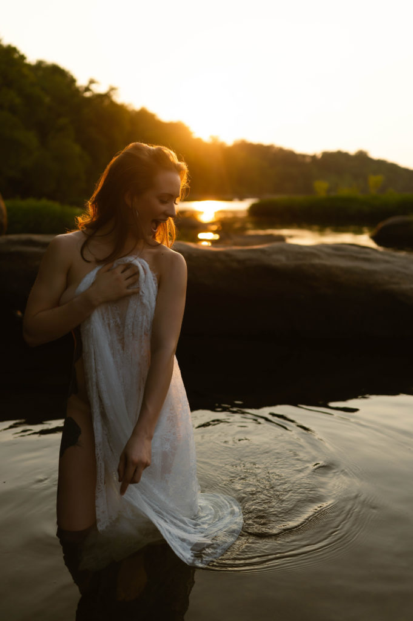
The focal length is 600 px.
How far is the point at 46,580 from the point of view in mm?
2527

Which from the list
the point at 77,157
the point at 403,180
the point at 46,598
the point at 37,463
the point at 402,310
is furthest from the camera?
the point at 403,180

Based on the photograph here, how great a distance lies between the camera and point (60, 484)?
2.57 meters

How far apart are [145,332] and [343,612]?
4.42 ft

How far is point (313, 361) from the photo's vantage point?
644cm

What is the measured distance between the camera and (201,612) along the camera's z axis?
233 centimetres

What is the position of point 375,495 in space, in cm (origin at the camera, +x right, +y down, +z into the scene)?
(93, 101, 331)

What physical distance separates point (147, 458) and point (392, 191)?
116 ft

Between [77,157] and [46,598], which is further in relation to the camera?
[77,157]

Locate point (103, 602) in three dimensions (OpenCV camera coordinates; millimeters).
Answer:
(-403, 1141, 2357)

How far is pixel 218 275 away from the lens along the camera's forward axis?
6.89 metres

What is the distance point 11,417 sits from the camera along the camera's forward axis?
4.56 m

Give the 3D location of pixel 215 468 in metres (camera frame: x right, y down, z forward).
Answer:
(0.06, 0.97, 3.70)

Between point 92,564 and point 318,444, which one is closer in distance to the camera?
point 92,564

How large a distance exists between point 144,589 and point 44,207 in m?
11.9

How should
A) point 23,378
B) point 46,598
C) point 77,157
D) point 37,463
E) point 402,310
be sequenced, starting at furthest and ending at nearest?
point 77,157 > point 402,310 > point 23,378 > point 37,463 > point 46,598

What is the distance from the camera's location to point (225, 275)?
22.6 ft

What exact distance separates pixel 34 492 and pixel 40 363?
305cm

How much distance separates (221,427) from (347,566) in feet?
6.09

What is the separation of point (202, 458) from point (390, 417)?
5.38ft

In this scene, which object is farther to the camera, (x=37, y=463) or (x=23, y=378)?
(x=23, y=378)

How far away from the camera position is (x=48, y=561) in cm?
265

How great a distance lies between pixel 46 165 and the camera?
33312mm
